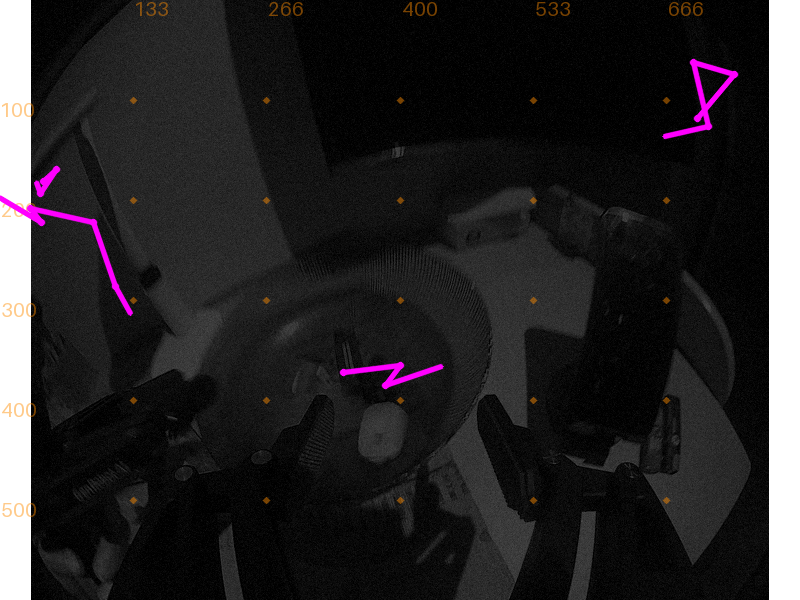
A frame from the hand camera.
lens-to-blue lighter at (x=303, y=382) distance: 236 millimetres
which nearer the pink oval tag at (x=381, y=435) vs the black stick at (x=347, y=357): the pink oval tag
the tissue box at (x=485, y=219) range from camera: 376 millimetres
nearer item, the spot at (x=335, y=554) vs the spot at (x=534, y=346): the spot at (x=335, y=554)
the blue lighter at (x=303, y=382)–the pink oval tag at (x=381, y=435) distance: 82 millimetres
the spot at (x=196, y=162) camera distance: 260 millimetres
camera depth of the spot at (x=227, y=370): 250 millimetres
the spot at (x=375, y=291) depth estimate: 339 millimetres
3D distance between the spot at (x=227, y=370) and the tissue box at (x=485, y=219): 380 millimetres
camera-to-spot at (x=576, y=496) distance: 55 millimetres
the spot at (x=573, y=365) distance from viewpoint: 246 millimetres
